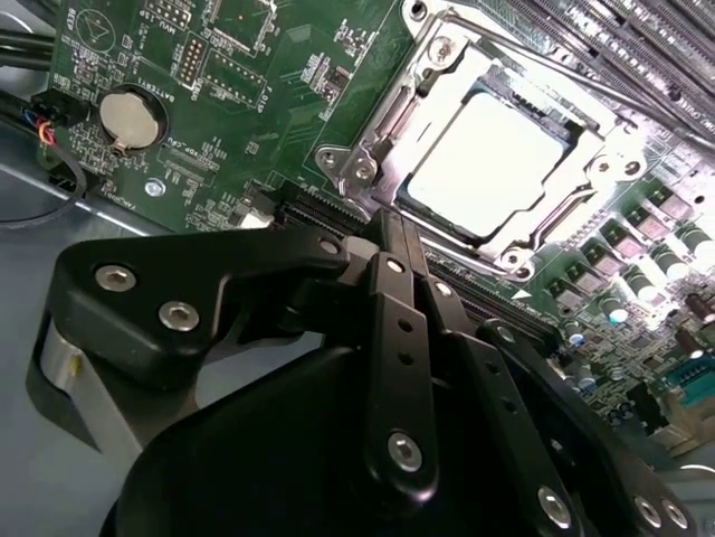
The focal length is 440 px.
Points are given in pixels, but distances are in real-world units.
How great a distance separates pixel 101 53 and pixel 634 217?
0.656ft

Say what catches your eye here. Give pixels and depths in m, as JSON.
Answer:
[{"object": "green motherboard", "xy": [240, 101], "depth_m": 0.153}, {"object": "metal socket", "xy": [374, 124], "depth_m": 0.150}]

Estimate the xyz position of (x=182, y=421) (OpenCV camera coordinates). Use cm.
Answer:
(-2.5, 2.3, 6.5)

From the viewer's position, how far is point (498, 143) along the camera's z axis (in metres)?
0.148

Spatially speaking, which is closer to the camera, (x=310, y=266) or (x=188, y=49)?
(x=310, y=266)

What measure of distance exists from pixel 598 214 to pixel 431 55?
91 mm

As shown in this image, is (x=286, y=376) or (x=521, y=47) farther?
(x=521, y=47)

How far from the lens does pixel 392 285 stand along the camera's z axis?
11.2 cm

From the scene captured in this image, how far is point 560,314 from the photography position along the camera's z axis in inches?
7.90

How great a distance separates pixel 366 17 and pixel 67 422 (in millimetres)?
132

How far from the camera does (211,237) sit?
9.7 centimetres

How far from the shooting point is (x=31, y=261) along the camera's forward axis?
15.2 cm

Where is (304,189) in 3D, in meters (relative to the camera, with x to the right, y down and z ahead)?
(-0.020, -0.029, 0.171)

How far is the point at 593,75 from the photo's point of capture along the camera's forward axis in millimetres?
140

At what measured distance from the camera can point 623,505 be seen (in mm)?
79

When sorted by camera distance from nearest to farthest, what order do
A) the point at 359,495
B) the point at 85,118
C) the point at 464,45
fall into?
the point at 359,495 → the point at 464,45 → the point at 85,118

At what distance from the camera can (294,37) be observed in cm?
14.0

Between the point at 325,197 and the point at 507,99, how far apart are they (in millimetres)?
73
